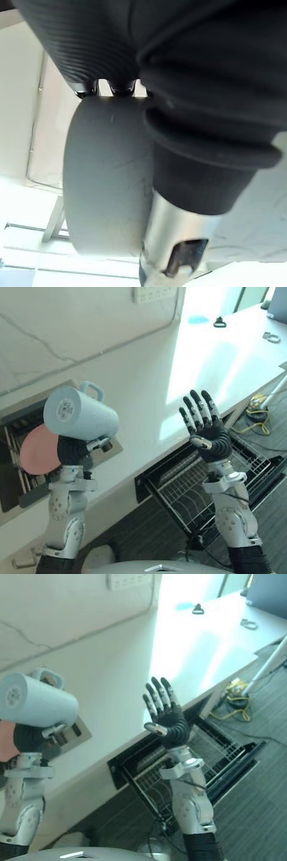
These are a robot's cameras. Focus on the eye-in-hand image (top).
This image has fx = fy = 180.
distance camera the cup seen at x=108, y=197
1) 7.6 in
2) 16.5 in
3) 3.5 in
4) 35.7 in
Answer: 3
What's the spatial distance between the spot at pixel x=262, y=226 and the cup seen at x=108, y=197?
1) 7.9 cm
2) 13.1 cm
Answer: 1
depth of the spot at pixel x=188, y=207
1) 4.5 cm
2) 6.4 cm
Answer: 2
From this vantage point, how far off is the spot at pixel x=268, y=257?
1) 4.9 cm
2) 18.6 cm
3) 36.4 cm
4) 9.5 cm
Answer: 4
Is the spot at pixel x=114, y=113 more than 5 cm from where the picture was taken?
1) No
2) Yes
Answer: 2
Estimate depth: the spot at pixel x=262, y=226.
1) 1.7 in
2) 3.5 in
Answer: 2
